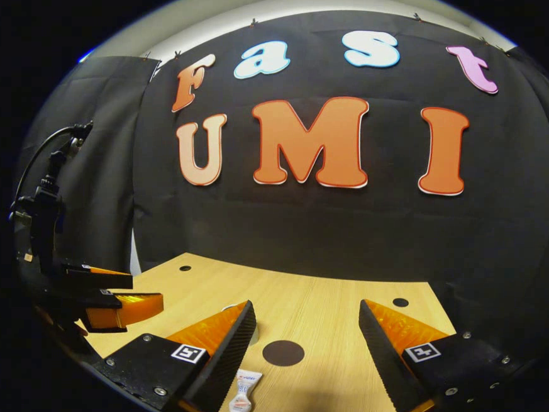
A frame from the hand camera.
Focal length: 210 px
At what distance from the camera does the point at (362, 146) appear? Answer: The z-distance from the camera to the point at (362, 146) is 495 mm.
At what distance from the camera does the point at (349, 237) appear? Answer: The z-distance from the camera to the point at (349, 237) is 560 mm.
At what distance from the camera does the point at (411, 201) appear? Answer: The z-distance from the camera to the point at (411, 201) is 468 mm.
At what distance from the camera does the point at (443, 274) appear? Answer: The z-distance from the camera to the point at (443, 274) is 451 mm.
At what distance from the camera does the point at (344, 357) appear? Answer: The z-distance from the camera to the point at (344, 357) is 283 mm.
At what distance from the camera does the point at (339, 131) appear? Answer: The z-distance from the camera to the point at (339, 131) is 508 mm.
